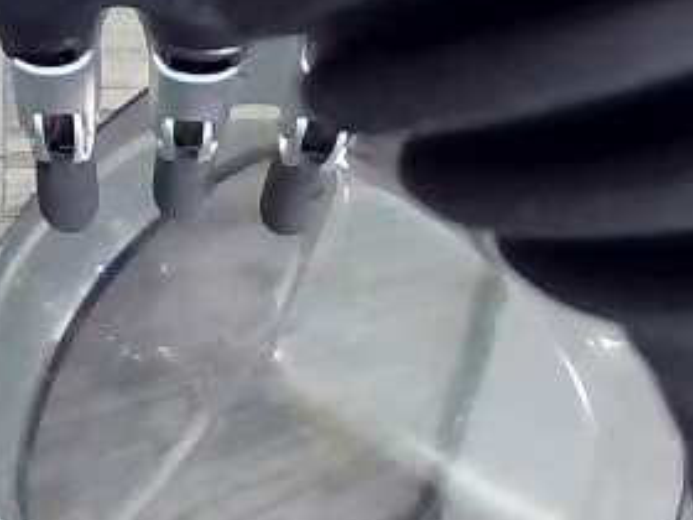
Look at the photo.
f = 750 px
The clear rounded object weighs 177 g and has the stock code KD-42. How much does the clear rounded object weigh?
177 g
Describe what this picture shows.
Dark robotic fingers with grey tips are at the top and right, over a large, rounded see-through object with raised ridges meeting near its middle.
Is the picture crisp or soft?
Soft and somewhat blurry
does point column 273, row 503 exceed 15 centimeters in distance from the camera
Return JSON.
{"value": true}
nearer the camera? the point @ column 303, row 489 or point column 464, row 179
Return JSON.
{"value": "point column 464, row 179"}
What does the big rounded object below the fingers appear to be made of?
It appears to be made of clear plastic.
